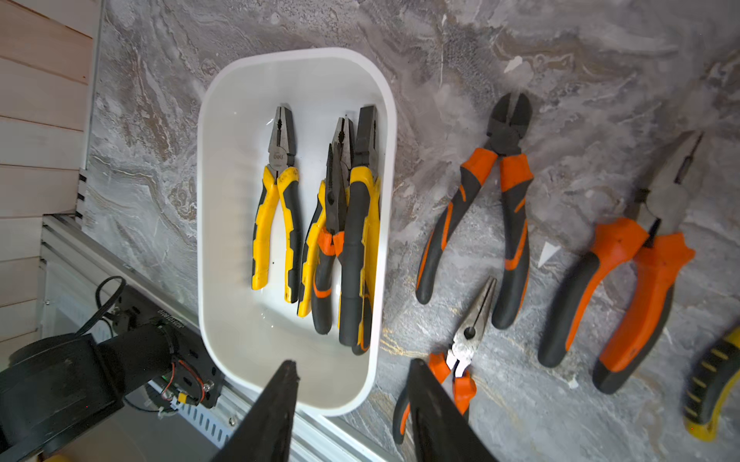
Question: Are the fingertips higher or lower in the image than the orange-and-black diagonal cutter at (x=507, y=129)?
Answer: In the image, the fingertips appear lower than the orange-and-black diagonal cutter at (x=507, y=129).

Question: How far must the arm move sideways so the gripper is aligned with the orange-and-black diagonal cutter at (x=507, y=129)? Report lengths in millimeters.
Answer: Something like 106 mm right.

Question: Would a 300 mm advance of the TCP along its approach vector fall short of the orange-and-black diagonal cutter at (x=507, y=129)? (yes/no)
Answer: No

